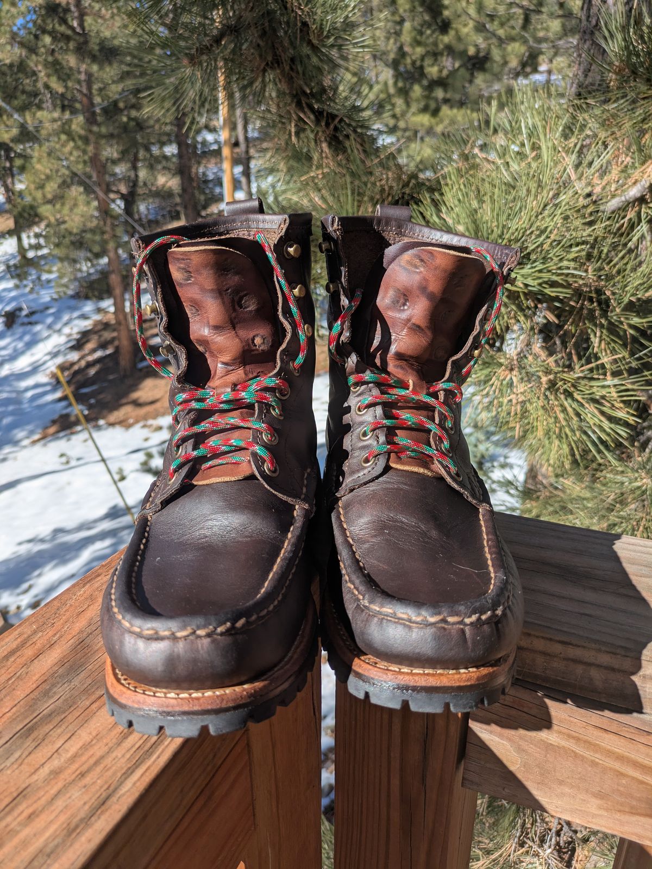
For a two-finger grasp, how wide is the leather boot located at 223,482?
=> Best guess: 3.7in.
Figure out the length of the boot shaft located at 236,346.
=> 6.8in, roughly.
What's the spatial distance between the leather tongue located at 223,329 and the boot shaft located at 236,346?
=> 0.5in
Let me know the length of the leather boot located at 223,482.
=> Looks like 12.1in.
